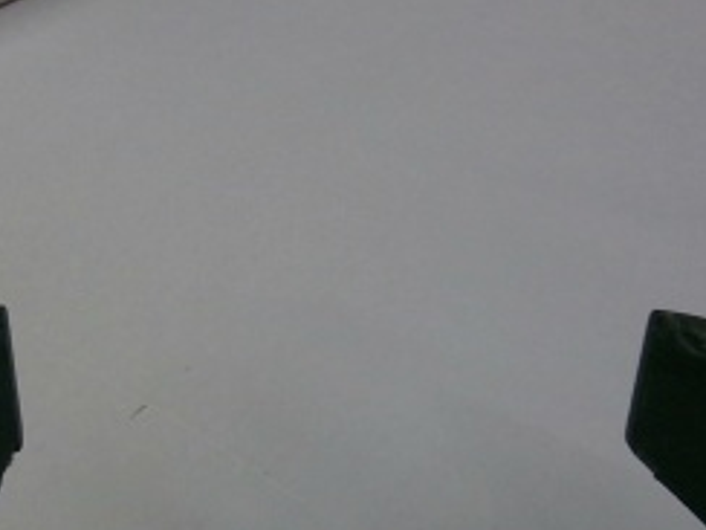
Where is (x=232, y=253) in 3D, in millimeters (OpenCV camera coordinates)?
(-43, -4, 220)

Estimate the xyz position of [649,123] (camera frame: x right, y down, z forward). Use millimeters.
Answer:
(120, -58, 279)

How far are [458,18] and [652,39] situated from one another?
9.6 centimetres

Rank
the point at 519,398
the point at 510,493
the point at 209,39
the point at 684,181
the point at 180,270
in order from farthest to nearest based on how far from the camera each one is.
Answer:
the point at 209,39 → the point at 684,181 → the point at 180,270 → the point at 519,398 → the point at 510,493

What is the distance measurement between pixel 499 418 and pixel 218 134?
0.18 meters

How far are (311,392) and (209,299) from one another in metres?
0.05

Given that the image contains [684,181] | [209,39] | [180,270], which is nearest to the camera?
[180,270]

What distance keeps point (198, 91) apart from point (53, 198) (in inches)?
3.87

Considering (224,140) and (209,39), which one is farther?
(209,39)

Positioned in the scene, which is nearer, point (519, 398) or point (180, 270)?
point (519, 398)

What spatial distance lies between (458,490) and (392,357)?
4.4 centimetres

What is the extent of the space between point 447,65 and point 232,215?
148 mm

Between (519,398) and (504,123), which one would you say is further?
(504,123)

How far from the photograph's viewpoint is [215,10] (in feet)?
1.27

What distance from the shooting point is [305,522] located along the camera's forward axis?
5.88 inches

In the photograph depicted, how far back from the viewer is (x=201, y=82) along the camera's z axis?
1.038 feet

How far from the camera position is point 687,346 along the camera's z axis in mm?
87

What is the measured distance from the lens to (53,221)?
23.5cm

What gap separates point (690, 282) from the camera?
0.21m

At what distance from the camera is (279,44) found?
0.34 meters

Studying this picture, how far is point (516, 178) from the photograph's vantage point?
252mm

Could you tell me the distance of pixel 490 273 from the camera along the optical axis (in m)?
0.21

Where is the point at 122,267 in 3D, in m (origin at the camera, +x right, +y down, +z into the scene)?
(-0.082, 0.001, 0.215)
